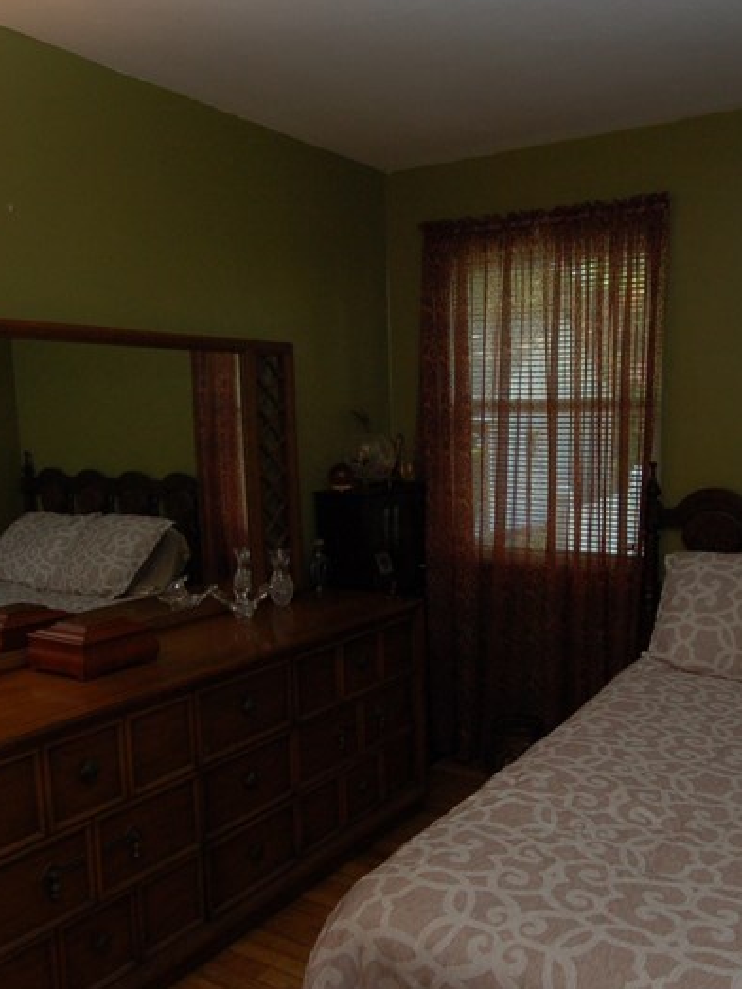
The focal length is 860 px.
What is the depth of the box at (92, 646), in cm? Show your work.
Endpoints: (26, 655), (158, 640)
True span ≈ 36.1 cm
Span in the image = sqrt((158 - 26)^2 + (655 - 640)^2) = 133 px
Depth = focal length * true span / span in the image = 860 * 36.1 / 133 = 233.4 cm
